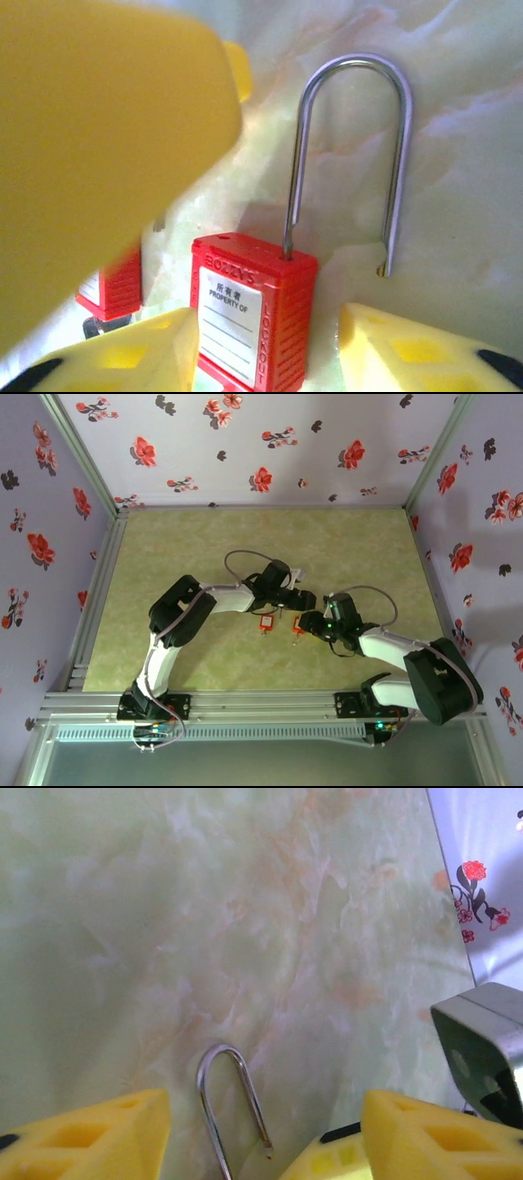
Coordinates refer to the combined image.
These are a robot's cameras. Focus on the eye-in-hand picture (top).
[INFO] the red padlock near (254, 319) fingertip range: 0.5 centimetres.
